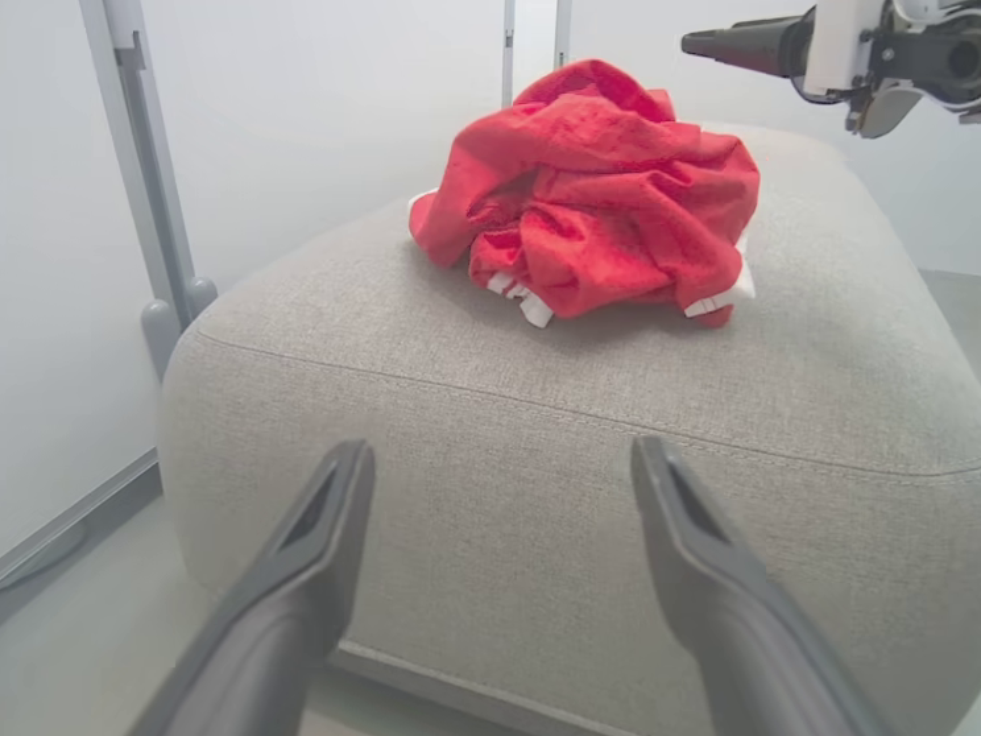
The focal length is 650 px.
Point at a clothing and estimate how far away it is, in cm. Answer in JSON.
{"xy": [592, 193], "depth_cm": 35.3}
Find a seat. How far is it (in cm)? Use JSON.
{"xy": [857, 368], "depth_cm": 36.0}
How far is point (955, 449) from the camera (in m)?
0.328
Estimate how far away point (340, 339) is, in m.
0.404
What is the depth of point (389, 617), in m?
0.433
